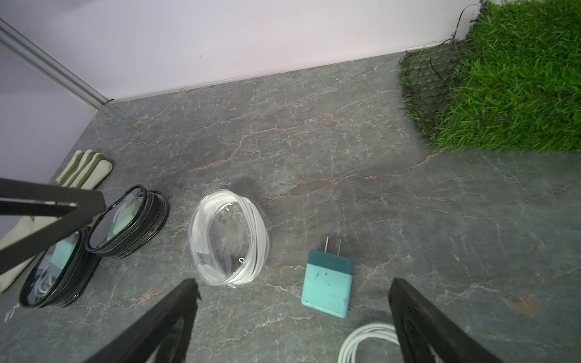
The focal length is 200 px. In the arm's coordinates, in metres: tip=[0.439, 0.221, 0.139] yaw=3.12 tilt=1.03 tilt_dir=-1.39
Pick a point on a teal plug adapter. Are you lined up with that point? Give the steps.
Teal plug adapter: pixel (327, 283)
Where the gripper would land if it went straight down: (328, 299)
Error right in the image ≈ 0.000 m
Error up in the image ≈ 0.011 m
Image right, in the arm's axes = (cos(yaw), sin(yaw)) = (cos(3.12), sin(3.12)) = (-1.000, 0.022)
Image up, in the arm's axes = (-sin(yaw), cos(yaw)) = (-0.022, -1.000)
Move = error right × image right + error up × image up = 0.000 × (-1.000, 0.022) + 0.011 × (-0.022, -1.000) = (0.000, -0.011) m
Target = tip + move = (0.439, 0.221) + (0.000, -0.011) = (0.439, 0.210) m
Distance to move = √(0.000² + (-0.011)²) = 0.011 m
Lined up (within 0.02 m)? 0.011 < 0.02, so yes
